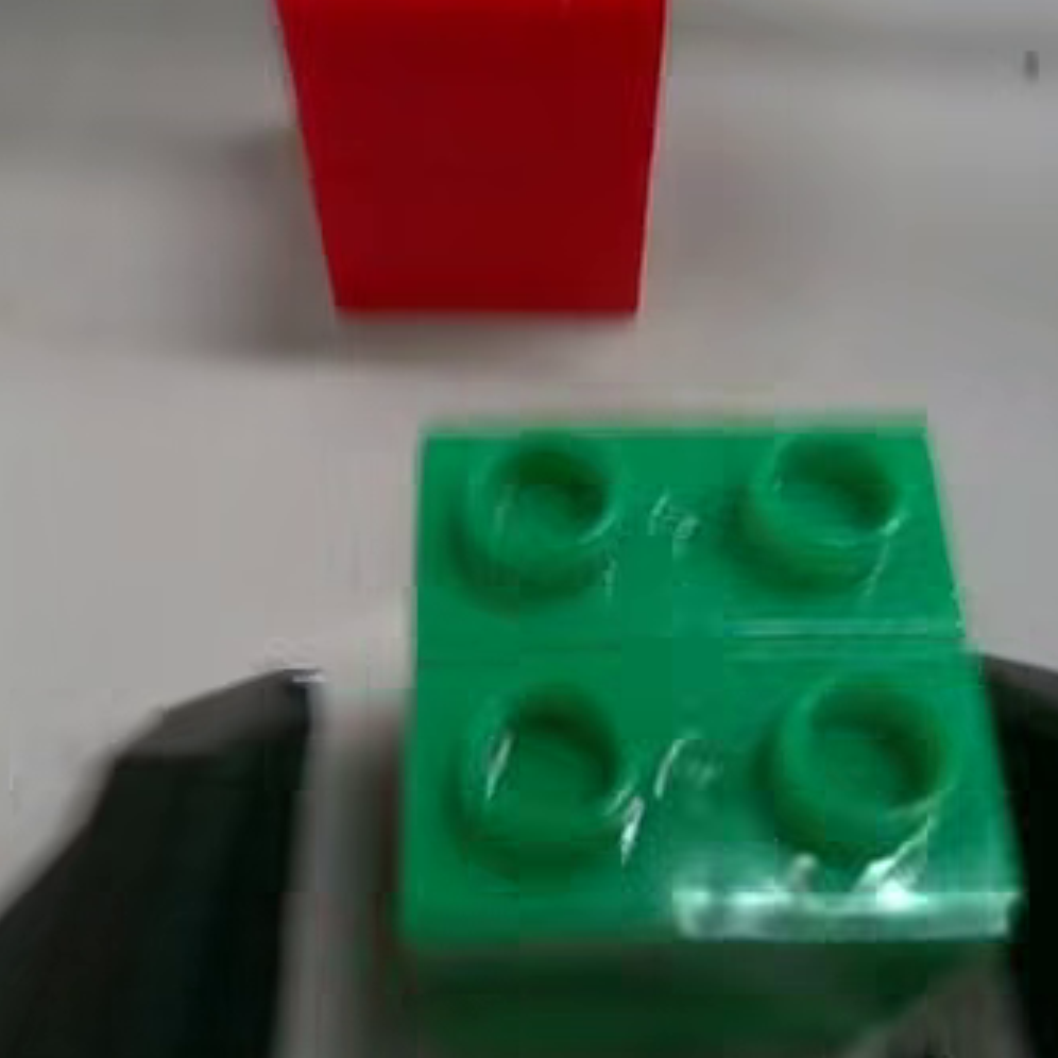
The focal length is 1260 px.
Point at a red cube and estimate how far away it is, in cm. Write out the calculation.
Pixel: (473, 17)
Edges: (294, 92), (658, 92)
Size in pixels = 658 - 294 = 364 px
Real size ~ 3.1 cm
Depth = focal length * real size / size in pixels = 1260 * 3.1 / 364 = 10.7 cm
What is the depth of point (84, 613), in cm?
11.4
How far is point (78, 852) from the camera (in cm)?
7.8
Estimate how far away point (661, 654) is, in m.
0.079
